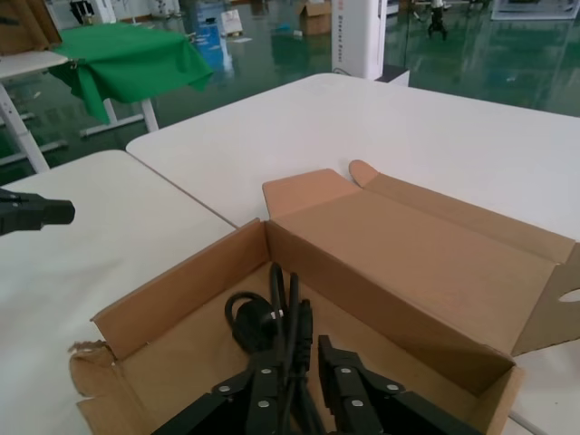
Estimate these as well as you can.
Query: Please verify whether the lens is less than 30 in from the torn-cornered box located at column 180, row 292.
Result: yes
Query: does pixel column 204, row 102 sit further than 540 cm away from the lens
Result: no
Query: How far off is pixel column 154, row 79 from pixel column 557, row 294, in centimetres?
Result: Straight line: 192.7 cm.
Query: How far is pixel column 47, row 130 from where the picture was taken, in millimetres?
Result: 2880 mm from the camera.
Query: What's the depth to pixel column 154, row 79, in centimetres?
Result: 179.1 cm.
